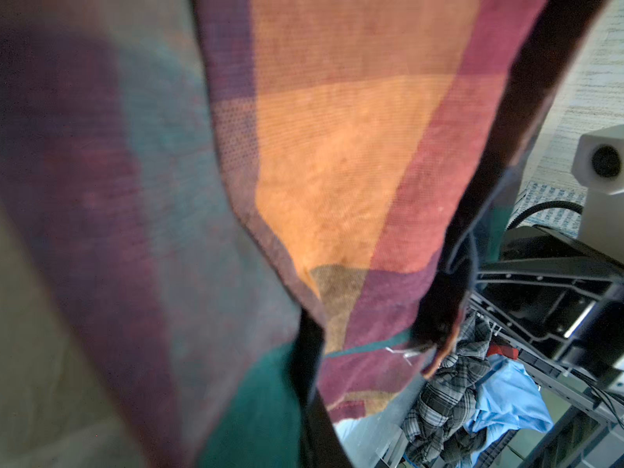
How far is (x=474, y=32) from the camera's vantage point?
2.05 inches

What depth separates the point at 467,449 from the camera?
0.66m

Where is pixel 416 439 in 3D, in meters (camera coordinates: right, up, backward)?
(0.239, -0.451, -0.665)

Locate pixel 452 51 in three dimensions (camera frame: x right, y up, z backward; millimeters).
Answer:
(26, 32, -52)

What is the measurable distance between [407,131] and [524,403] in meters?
0.84

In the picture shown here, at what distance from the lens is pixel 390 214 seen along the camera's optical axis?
70 mm

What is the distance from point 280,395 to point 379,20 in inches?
3.33

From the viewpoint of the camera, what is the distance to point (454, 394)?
2.122 feet

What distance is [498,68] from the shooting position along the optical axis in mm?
57

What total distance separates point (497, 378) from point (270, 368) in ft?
2.66

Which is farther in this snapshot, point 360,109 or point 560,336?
point 560,336

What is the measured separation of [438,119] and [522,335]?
0.679 ft

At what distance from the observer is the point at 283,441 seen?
0.217 ft

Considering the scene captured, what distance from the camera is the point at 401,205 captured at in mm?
69

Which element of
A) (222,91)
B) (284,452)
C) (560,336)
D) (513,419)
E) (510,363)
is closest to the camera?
(222,91)

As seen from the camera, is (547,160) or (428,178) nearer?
(428,178)

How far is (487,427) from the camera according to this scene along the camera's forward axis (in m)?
0.68
